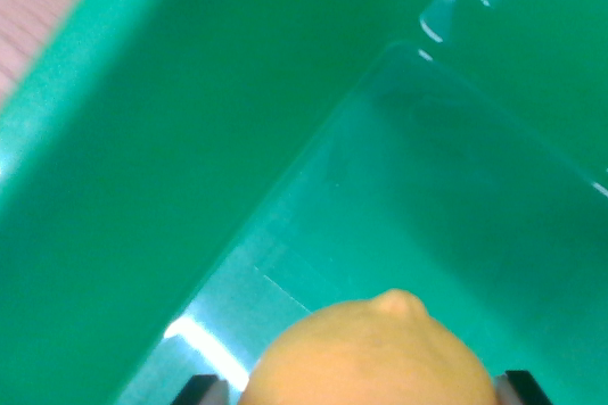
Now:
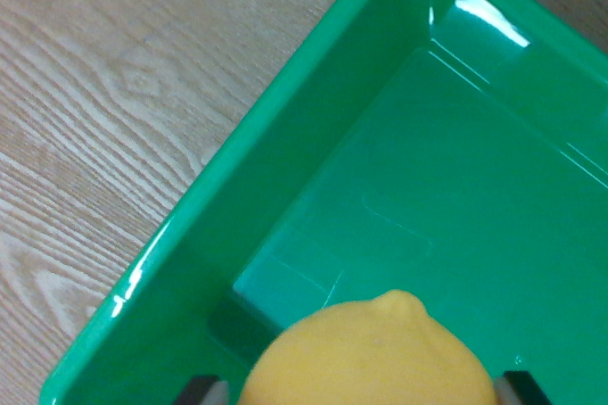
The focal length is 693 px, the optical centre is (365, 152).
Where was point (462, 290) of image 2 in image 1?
out of view
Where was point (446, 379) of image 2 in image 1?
moved
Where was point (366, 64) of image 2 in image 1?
[276, 72]
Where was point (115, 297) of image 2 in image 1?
out of view
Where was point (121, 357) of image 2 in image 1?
out of view
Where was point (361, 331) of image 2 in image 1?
moved
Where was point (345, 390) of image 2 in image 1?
moved
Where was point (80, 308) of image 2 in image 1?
out of view
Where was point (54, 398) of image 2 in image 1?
out of view
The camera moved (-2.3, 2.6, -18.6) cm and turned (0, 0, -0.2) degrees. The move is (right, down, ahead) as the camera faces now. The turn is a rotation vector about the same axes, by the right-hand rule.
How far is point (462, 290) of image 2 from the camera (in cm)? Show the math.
In image 1: out of view, so can't triangulate
Depth by eye ≈ 43.7 cm
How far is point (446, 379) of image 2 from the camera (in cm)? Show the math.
In image 1: it moved, so can't triangulate
Depth by eye ≈ 12.4 cm
